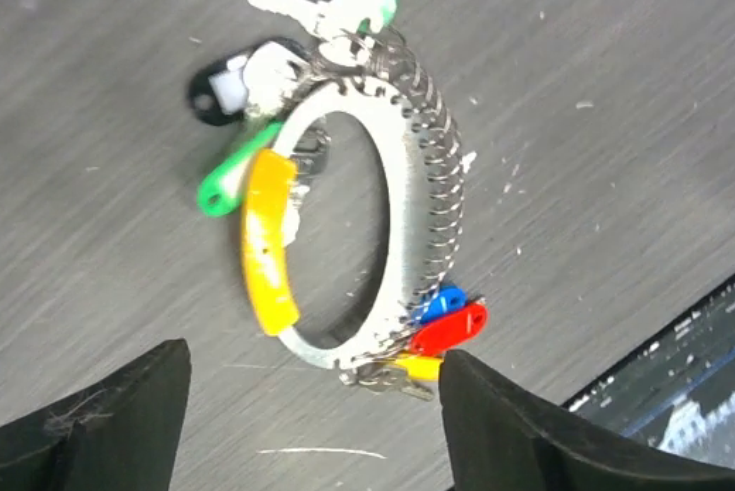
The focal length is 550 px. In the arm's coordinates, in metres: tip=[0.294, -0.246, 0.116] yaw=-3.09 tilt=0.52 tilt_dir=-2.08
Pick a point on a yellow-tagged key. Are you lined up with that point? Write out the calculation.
Yellow-tagged key: pixel (269, 239)
Where the gripper would land: (252, 243)
Error right in the image ≈ 0.007 m
Error up in the image ≈ 0.001 m
Image right, in the arm's axes = (cos(yaw), sin(yaw)) = (cos(-3.09), sin(-3.09)) = (-0.999, -0.052)
Image up, in the arm's axes = (-sin(yaw), cos(yaw)) = (0.052, -0.999)
Move = error right × image right + error up × image up = 0.007 × (-0.999, -0.052) + 0.001 × (0.052, -0.999) = (-0.007, -0.001) m
Target = tip + move = (0.294, -0.246) + (-0.007, -0.001) = (0.287, -0.247) m
Length of the move = √((-0.007)² + (-0.001)²) = 0.007 m
Lined up (within 0.02 m)? 0.007 < 0.02, so yes
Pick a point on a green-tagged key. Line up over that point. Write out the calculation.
Green-tagged key: pixel (229, 183)
Where the gripper would land: (252, 243)
Error right in the image ≈ -0.008 m
Error up in the image ≈ 0.024 m
Image right, in the arm's axes = (cos(yaw), sin(yaw)) = (cos(-3.09), sin(-3.09)) = (-0.999, -0.052)
Image up, in the arm's axes = (-sin(yaw), cos(yaw)) = (0.052, -0.999)
Move = error right × image right + error up × image up = -0.008 × (-0.999, -0.052) + 0.024 × (0.052, -0.999) = (0.009, -0.024) m
Target = tip + move = (0.294, -0.246) + (0.009, -0.024) = (0.303, -0.270) m
Length of the move = √(0.009² + (-0.024)²) = 0.026 m
Lined up before moving (within 0.02 m)? 0.026 ≥ 0.02, so no
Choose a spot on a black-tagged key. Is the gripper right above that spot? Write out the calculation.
Black-tagged key: pixel (212, 89)
Where the gripper would land: (252, 243)
Error right in the image ≈ -0.011 m
Error up in the image ≈ 0.058 m
Image right, in the arm's axes = (cos(yaw), sin(yaw)) = (cos(-3.09), sin(-3.09)) = (-0.999, -0.052)
Image up, in the arm's axes = (-sin(yaw), cos(yaw)) = (0.052, -0.999)
Move = error right × image right + error up × image up = -0.011 × (-0.999, -0.052) + 0.058 × (0.052, -0.999) = (0.014, -0.057) m
Target = tip + move = (0.294, -0.246) + (0.014, -0.057) = (0.308, -0.303) m
Length of the move = √(0.014² + (-0.057)²) = 0.059 m
Lined up (within 0.02 m)? 0.059 ≥ 0.02, so no
